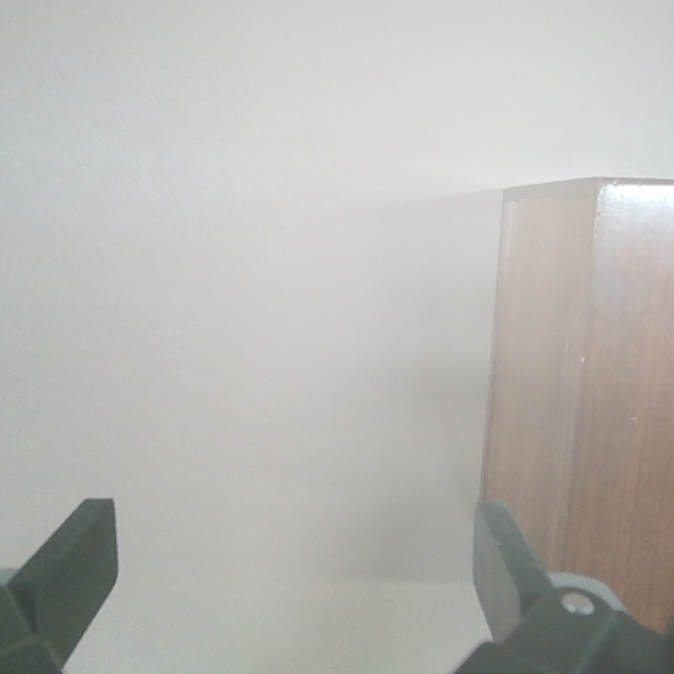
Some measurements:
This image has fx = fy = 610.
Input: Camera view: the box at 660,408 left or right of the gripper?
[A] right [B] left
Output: [A]
